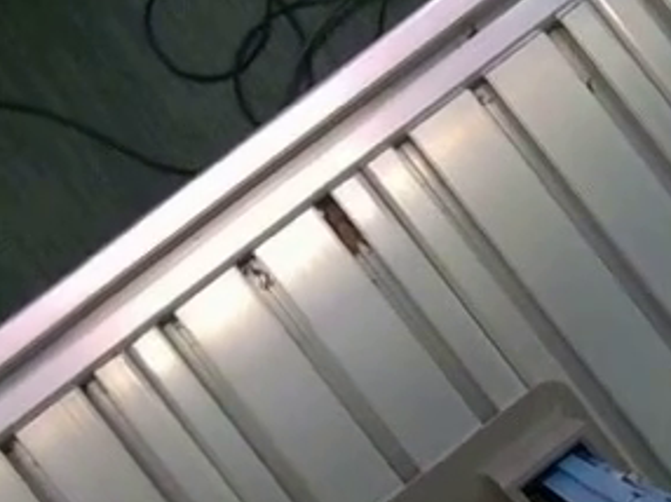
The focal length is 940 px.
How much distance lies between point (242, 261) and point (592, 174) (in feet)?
0.488

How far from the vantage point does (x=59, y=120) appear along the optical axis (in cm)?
123.7

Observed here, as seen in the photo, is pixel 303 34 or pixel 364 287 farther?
pixel 303 34

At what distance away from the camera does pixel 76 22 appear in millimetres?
1250

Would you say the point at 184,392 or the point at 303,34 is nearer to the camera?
the point at 184,392

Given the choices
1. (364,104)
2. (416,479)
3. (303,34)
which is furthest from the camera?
(303,34)

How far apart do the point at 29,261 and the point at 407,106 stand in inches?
36.84

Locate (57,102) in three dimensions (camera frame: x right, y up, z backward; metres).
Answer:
(-0.360, 0.192, -1.239)

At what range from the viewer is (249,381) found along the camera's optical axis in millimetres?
377

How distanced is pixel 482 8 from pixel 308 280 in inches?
5.27

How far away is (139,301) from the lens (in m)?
0.380

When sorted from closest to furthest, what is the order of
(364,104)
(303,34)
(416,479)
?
(416,479)
(364,104)
(303,34)

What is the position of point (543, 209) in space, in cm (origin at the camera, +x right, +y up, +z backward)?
(8.6, 1.7, -38.2)

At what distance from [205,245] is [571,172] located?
0.502 ft

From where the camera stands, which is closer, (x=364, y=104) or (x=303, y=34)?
(x=364, y=104)

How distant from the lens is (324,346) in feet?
1.242

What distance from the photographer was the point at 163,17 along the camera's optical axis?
4.100 feet

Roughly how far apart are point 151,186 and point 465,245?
0.897 m

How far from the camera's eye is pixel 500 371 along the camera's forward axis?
0.375 metres

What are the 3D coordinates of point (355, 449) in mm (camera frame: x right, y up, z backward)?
(8, -80, -373)

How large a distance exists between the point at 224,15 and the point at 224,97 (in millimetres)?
110

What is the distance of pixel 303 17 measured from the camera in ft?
4.097

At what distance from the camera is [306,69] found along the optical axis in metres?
1.241
